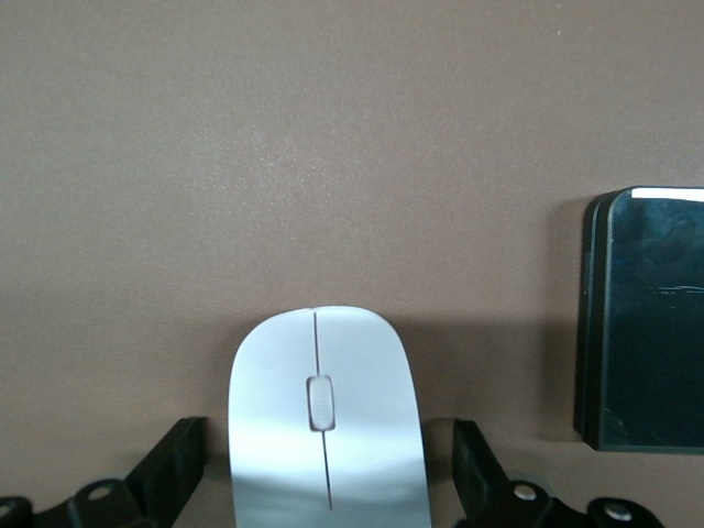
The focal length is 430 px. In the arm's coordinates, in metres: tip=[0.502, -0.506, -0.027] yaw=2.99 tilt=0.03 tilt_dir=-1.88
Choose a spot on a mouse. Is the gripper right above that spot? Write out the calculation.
Mouse: pixel (327, 425)
Spot straight below the gripper: (328, 429)
Gap right in the picture ~ 0.003 m
Gap up in the picture ~ 0.017 m
Picture right, in the arm's axes = (cos(yaw), sin(yaw)) = (cos(2.99), sin(2.99)) = (-0.989, 0.151)
Picture up, in the arm's axes = (-sin(yaw), cos(yaw)) = (-0.151, -0.989)
Move = gap right * picture right + gap up * picture up = 0.003 * (-0.989, 0.151) + 0.017 * (-0.151, -0.989) = (-0.006, -0.016) m
New position = tip + move = (0.502, -0.506) + (-0.006, -0.016) = (0.496, -0.522) m
Length of the move = sqrt((-0.006)**2 + (-0.016)**2) = 0.017 m
Lined up (within 0.02 m)? 0.017 < 0.02, so yes
